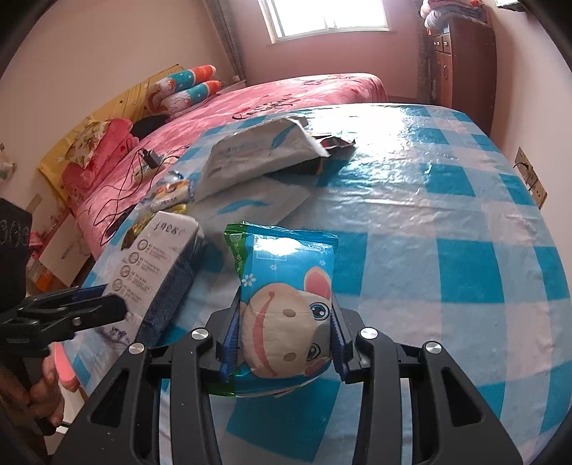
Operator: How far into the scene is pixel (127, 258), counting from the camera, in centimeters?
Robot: 15.8
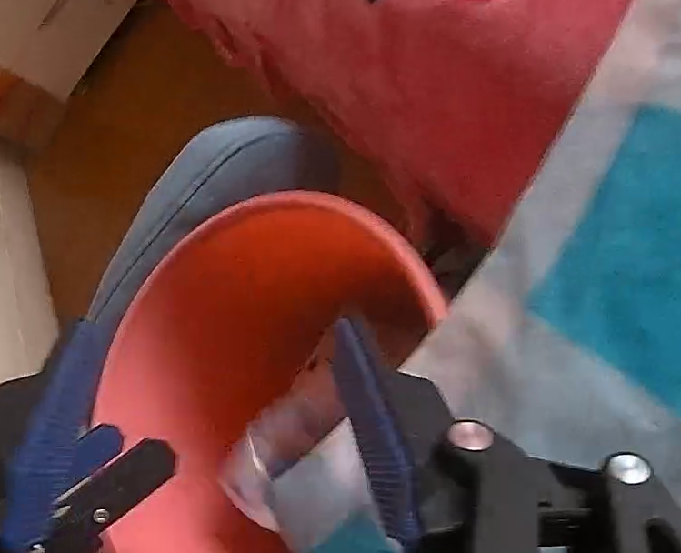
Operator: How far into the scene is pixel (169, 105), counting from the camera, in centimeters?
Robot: 129.8
